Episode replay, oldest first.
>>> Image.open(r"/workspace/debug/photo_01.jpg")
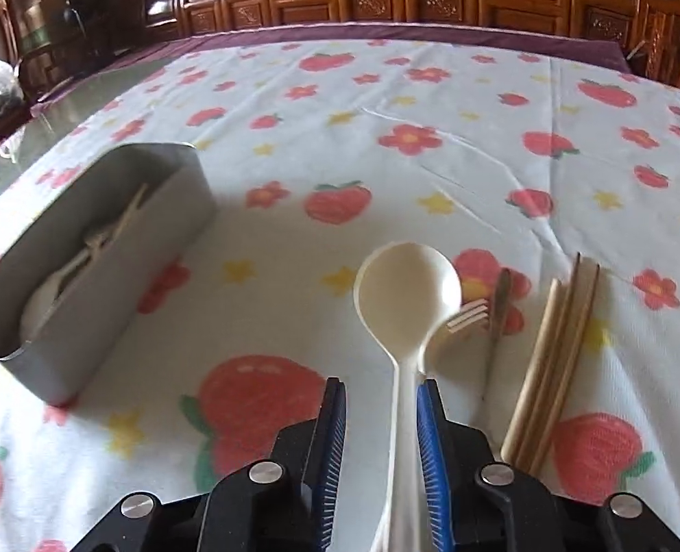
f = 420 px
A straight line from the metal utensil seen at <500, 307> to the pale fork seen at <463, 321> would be 4cm long.
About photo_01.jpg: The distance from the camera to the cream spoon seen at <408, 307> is 21cm.
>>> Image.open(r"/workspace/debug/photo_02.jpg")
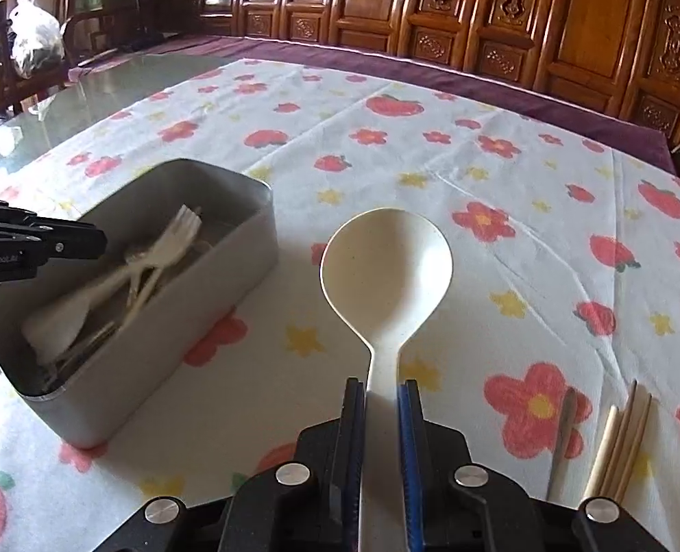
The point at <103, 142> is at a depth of 49cm.
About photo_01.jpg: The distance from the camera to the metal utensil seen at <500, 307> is 22cm.
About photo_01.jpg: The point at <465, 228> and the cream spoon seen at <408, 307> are 9cm apart.
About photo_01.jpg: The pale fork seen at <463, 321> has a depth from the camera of 20cm.
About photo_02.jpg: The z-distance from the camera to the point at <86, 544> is 16cm.
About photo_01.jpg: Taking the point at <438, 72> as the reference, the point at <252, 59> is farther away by 14cm.
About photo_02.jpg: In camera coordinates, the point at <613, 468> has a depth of 18cm.
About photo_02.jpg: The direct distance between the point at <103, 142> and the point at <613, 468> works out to 63cm.
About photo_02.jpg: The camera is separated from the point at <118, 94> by 65cm.
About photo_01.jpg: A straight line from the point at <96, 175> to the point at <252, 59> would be 40cm long.
